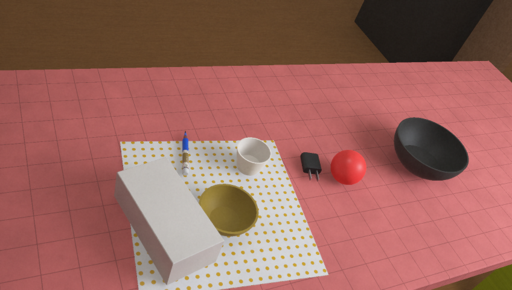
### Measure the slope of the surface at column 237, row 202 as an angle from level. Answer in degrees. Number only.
52

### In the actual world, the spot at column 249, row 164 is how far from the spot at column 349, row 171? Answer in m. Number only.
0.16

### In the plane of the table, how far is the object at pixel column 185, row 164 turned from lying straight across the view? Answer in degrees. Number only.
84

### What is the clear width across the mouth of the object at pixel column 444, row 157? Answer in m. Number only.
0.13

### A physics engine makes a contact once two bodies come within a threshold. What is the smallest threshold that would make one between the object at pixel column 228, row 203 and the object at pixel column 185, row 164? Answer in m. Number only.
0.05

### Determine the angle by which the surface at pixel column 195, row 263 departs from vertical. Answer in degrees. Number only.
0

